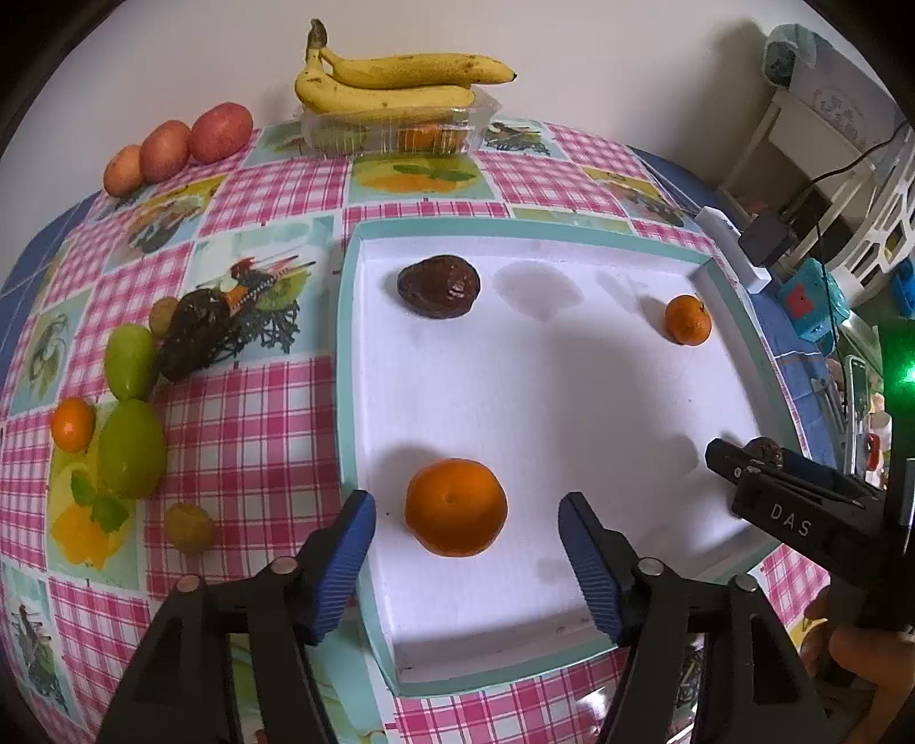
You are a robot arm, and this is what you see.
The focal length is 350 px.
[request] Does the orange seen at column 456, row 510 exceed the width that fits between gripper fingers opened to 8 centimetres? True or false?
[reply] False.
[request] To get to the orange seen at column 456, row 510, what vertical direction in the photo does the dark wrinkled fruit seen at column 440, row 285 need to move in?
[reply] Down.
